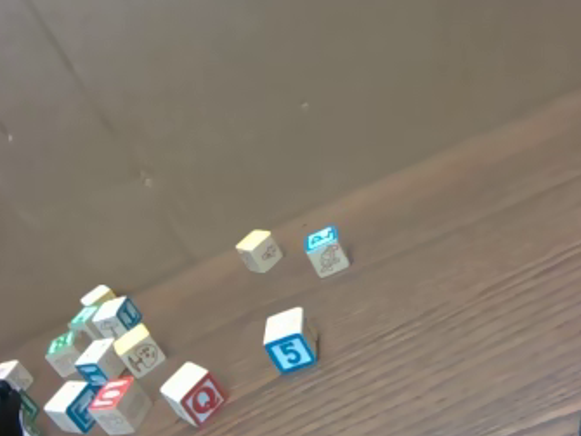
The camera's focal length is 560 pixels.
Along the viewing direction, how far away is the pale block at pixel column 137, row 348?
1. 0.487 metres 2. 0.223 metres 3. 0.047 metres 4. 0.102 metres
1
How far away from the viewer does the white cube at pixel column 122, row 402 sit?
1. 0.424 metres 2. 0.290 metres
1
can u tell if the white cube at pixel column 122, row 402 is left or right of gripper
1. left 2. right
1
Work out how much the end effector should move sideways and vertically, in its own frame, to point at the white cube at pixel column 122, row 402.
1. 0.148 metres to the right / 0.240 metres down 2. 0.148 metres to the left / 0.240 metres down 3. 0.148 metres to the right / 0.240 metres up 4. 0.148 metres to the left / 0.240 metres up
2
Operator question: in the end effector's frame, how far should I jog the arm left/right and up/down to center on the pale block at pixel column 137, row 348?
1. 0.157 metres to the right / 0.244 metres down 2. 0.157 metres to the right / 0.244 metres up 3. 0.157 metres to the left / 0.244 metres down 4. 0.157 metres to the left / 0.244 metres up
3
